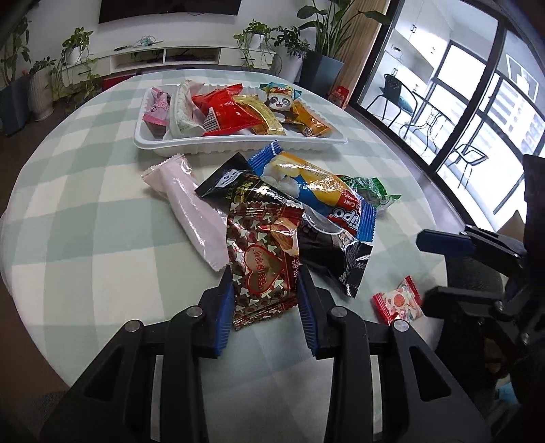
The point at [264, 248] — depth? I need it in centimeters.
10.9 centimeters.
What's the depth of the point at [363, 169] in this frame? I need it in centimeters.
29.7 centimeters.
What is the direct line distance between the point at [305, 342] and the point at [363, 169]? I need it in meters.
0.268 meters.
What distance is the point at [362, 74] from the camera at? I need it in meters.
2.015 meters.
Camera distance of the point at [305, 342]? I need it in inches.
4.9 inches.
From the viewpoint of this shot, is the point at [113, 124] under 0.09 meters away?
No.
